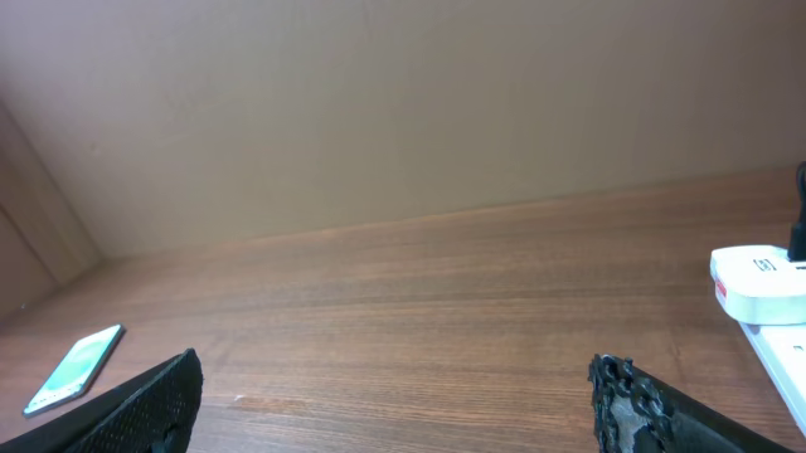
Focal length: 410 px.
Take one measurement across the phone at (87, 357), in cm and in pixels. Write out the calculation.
Actual size ≈ 14.5 cm
Edges: (47, 410), (112, 326)
Apparent size = √((112 - 47)² + (410 - 326)²) = 106 px
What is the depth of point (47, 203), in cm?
87.5
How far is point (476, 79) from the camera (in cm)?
54.7
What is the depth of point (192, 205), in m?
0.806
